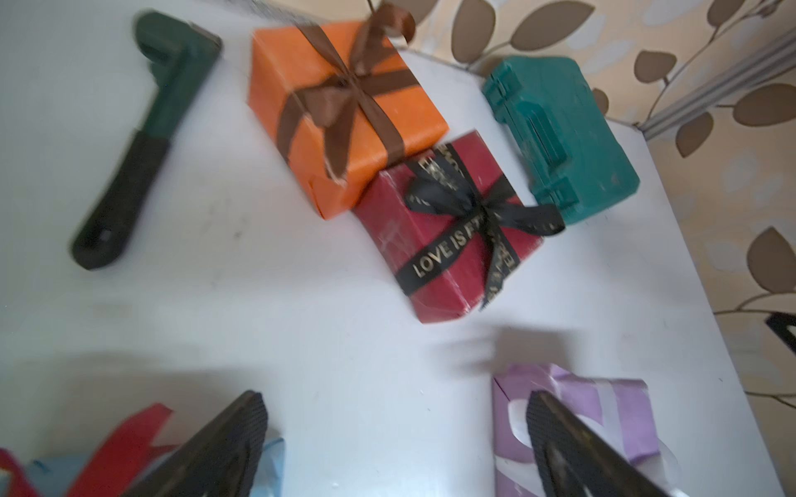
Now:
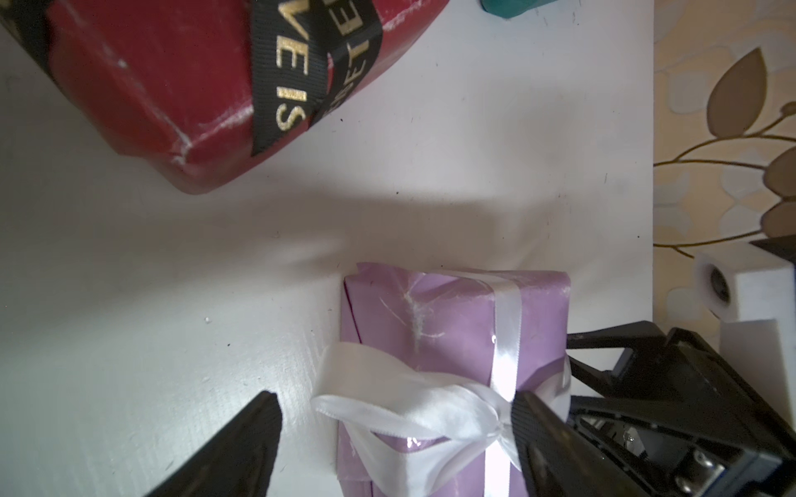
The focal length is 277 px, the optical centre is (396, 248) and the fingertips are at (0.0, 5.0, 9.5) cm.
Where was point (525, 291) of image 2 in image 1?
[615, 386]
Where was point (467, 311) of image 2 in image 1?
[582, 391]
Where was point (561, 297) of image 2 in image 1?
[642, 394]
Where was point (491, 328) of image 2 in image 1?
[598, 404]
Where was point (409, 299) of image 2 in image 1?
[552, 378]
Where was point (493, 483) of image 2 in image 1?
out of view
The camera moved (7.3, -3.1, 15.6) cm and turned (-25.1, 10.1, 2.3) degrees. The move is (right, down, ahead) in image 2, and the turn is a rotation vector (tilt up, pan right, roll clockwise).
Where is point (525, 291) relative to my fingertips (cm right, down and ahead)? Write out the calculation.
In image 1: (615, 386)
Lens distortion: small, but non-square pixels can throw off triangulation
Depth by eye ≈ 15.3 cm
Right of the camera = (x - centre x) * depth / focal length = (525 - 396) * 15.3 / 277 = 7.1 cm
Down from the camera = (y - centre y) * depth / focal length = (291 - 248) * 15.3 / 277 = 2.4 cm
From the fingertips = (right, down, depth) - fingertips = (7.1, 2.4, 15.3) - (0.0, 5.0, 9.5) = (7.1, -2.6, 5.8) cm
Would the fingertips close on that exact spot? no
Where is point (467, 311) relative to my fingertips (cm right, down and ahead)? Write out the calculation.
In image 1: (582, 391)
Lens distortion: small, but non-square pixels can throw off triangulation
Depth by eye ≈ 12.7 cm
Right of the camera ≈ 3.2 cm
Down from the camera ≈ 2.7 cm
From the fingertips = (right, down, depth) - fingertips = (3.2, 2.7, 12.7) - (0.0, 5.0, 9.5) = (3.2, -2.3, 3.2) cm
Would the fingertips close on that exact spot? no
